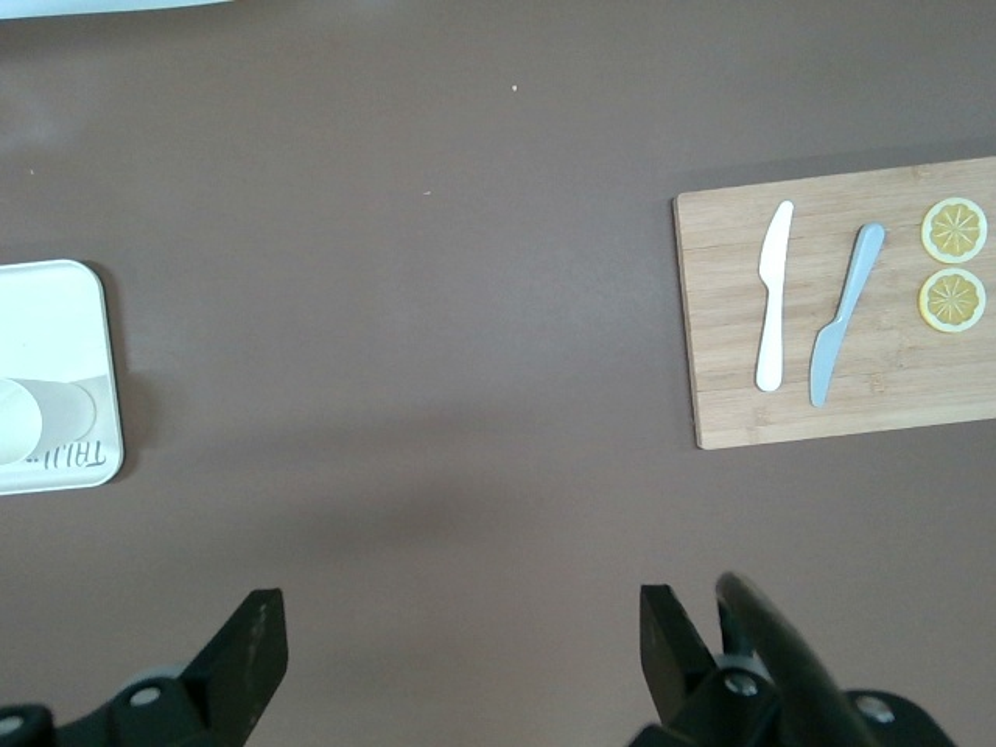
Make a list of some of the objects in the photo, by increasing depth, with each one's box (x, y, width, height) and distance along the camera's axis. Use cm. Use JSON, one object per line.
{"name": "white plastic cup", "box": [0, 378, 95, 87], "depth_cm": 52.7}
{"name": "lemon slice", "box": [921, 198, 66, 65], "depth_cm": 54.5}
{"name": "lemon slice", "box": [918, 268, 69, 65], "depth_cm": 54.8}
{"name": "white knife", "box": [755, 201, 39, 191], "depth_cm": 54.9}
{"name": "light blue knife", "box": [809, 223, 77, 185], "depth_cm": 55.1}
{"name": "wooden cutting board", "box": [674, 157, 322, 291], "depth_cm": 55.3}
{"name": "white tray", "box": [0, 260, 123, 235], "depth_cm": 58.1}

